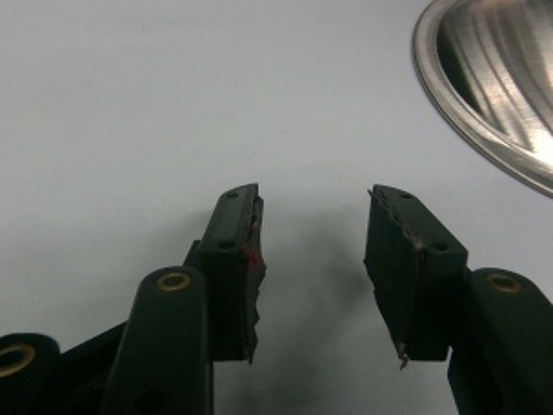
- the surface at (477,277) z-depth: 6.1 cm
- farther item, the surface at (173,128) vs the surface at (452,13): the surface at (452,13)
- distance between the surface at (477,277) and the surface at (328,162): 8.0 cm
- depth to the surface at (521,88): 15.3 cm
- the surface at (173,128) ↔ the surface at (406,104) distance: 8.8 cm
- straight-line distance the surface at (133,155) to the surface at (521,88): 14.8 cm
